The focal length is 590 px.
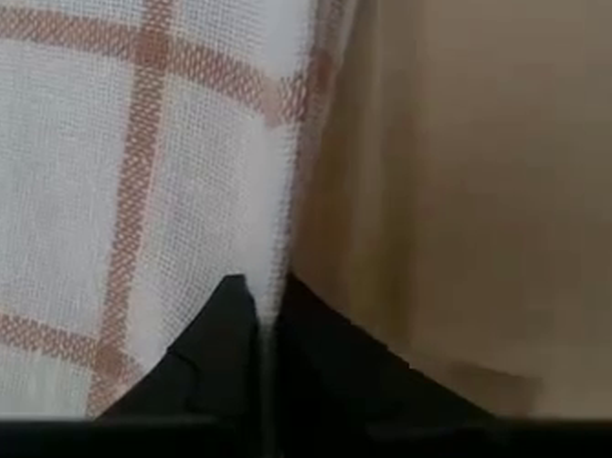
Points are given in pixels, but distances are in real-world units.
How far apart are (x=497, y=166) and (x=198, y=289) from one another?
0.059 metres

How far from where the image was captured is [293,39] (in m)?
0.102

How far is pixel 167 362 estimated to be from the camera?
0.070m

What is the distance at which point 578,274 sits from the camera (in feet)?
0.381

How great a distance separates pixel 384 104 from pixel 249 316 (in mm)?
51

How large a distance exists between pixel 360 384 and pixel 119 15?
85mm

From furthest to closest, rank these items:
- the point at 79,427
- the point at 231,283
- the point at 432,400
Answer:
the point at 231,283 > the point at 432,400 > the point at 79,427

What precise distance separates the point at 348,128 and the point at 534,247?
0.132 feet

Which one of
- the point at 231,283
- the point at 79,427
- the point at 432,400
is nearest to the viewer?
the point at 79,427

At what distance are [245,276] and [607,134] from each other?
6.7 centimetres

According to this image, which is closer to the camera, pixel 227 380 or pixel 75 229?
pixel 227 380

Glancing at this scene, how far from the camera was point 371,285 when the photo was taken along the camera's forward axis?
0.121 meters

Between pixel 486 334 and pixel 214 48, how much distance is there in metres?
0.075

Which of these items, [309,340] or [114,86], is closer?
[309,340]

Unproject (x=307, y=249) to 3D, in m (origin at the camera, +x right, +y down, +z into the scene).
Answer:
(0.000, 0.004, 0.121)

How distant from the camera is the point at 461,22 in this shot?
11.0 cm

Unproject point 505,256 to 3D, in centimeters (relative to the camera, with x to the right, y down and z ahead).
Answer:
(3.6, 0.5, 11.7)

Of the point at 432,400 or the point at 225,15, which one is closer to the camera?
the point at 432,400

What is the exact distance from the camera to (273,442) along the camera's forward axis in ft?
0.313

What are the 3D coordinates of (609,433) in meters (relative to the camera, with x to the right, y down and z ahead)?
(0.018, 0.012, 0.039)

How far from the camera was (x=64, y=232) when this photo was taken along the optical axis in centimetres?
11.9

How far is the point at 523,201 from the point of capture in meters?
0.115

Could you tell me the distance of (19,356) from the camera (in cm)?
12.2
